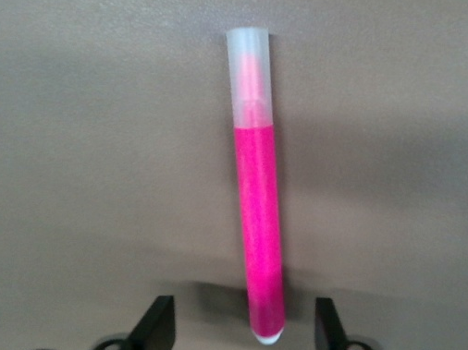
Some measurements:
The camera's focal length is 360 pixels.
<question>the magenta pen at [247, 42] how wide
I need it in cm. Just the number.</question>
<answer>1.4</answer>
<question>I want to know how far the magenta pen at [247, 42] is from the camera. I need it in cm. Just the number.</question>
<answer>12.2</answer>
